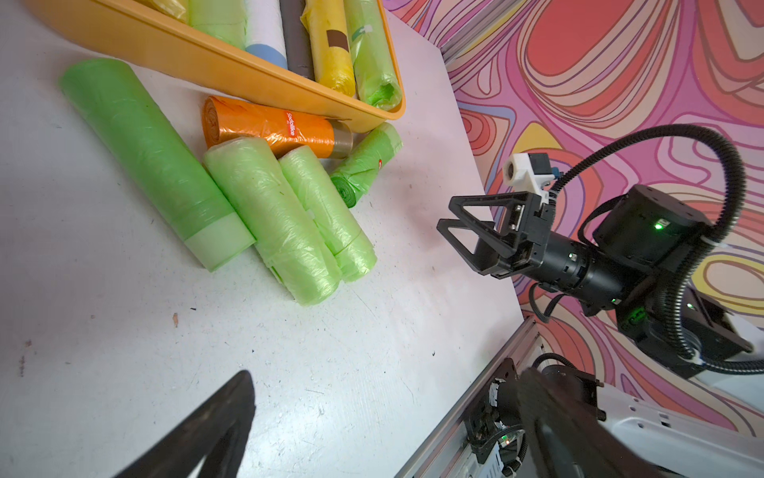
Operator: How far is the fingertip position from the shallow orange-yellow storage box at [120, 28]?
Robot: Roughly 10.5 in.
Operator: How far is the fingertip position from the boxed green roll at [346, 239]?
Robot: Roughly 7.2 in.
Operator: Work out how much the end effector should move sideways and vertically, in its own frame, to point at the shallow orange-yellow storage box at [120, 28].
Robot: 6.9 in to the left, then 4.8 in up.
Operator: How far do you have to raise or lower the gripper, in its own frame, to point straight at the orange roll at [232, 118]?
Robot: 2.7 in up.
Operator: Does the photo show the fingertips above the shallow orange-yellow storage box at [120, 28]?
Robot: No.
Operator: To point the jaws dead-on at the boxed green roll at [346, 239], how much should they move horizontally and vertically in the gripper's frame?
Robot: 1.5 in to the left, then 1.5 in down.
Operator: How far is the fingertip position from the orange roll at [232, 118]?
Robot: Roughly 9.0 in.
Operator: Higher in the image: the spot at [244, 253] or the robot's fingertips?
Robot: The spot at [244, 253].
